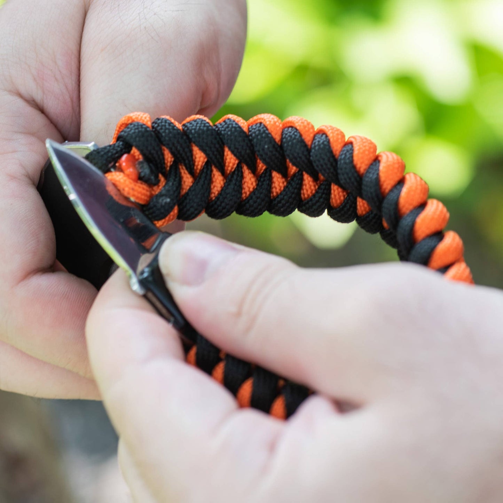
(1) What's the distance between pixel 314,297 and the knife blade near 118,231, in cm? Don't use digits.
Solution: Five centimetres
(2) Give me the range from the camera to the knife blade near 118,231. (in cm) Don't use digits.
Solution: Seventeen centimetres
(3) What's the length of the vector from the paracord survival bracelet near 276,188 to pixel 252,329, in cm? Don't use digits.
Solution: Five centimetres
(4) Need to know the nearer one: the paracord survival bracelet near 276,188 or pixel 167,23.
Solution: The paracord survival bracelet near 276,188
(5) What is the direct line distance between pixel 167,23 and pixel 137,189, in cm? Don't use digits.
Solution: Eight centimetres
(6) Depth to pixel 252,329, please. (in cm) Don't use digits.
Solution: Sixteen centimetres
